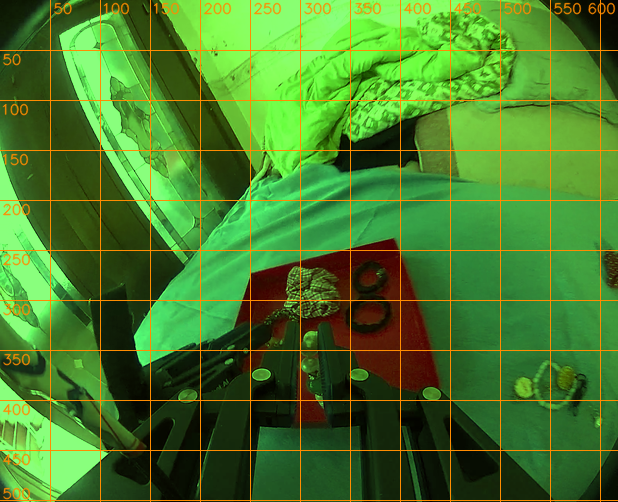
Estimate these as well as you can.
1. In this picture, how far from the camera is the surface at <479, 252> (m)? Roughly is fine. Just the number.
0.28
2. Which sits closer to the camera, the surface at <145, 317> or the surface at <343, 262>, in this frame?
surface at <343, 262>
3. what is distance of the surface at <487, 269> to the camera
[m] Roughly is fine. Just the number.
0.25
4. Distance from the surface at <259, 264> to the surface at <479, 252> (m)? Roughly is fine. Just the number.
0.39
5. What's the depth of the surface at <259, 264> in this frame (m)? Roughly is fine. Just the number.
0.45
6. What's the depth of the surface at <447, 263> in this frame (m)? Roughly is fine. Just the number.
0.29
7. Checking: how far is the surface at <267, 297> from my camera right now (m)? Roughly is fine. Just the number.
0.38
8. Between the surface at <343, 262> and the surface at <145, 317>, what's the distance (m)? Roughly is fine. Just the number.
0.52
